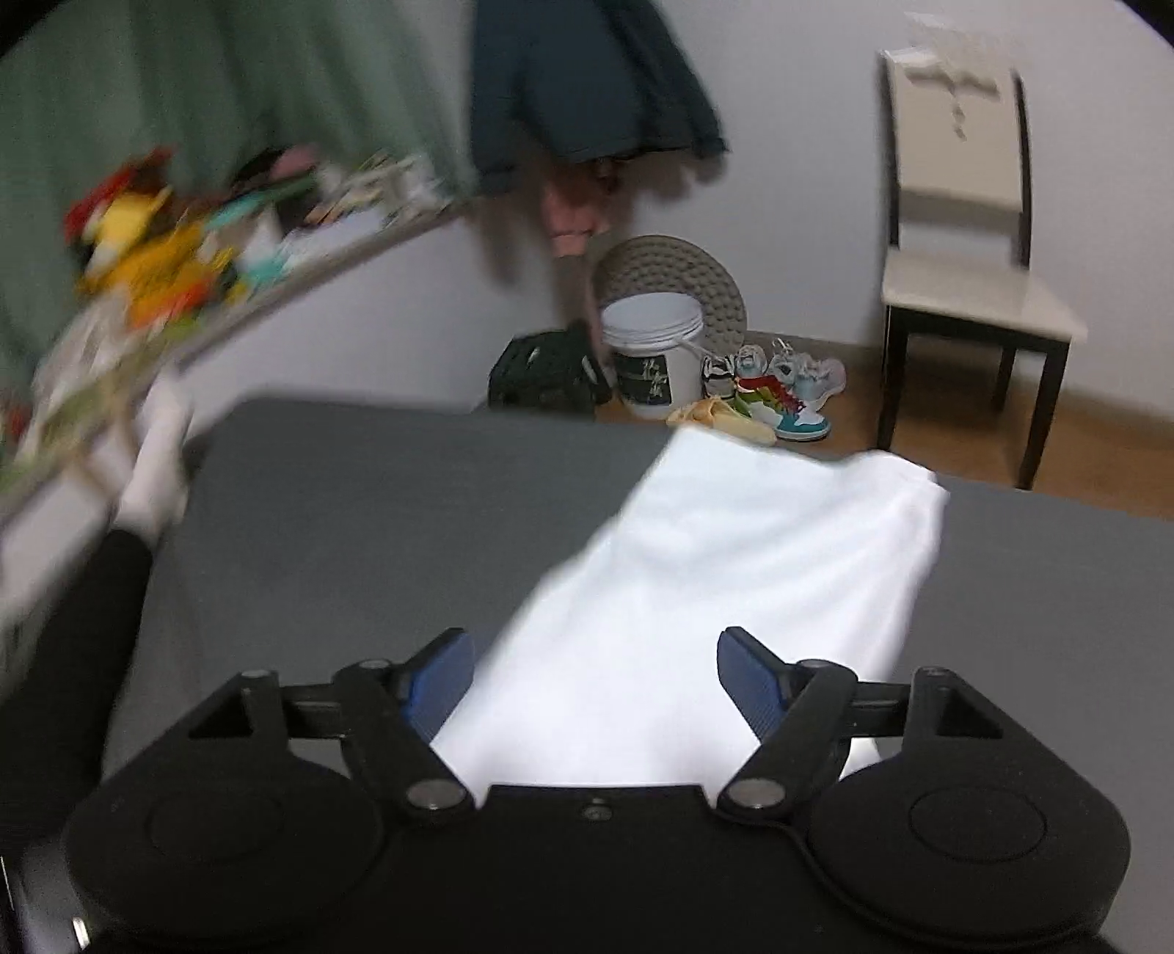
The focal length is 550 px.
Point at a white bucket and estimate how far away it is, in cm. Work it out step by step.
Pixel: (646, 329)
Endpoints: (613, 360), (695, 351)
Size in the image = sqrt((695 - 613)**2 + (360 - 351)**2) = 82 px
Physical size ~ 19.5 cm
Distance from the camera = focal length * physical size / size in the image = 550 * 19.5 / 82 = 130.8 cm
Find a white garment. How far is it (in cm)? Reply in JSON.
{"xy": [601, 687], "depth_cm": 31.0}
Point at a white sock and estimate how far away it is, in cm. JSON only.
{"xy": [152, 501], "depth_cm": 51.6}
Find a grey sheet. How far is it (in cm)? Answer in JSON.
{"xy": [336, 534], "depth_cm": 46.9}
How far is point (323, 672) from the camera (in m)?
0.351
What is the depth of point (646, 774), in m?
0.263
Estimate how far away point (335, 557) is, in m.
0.444
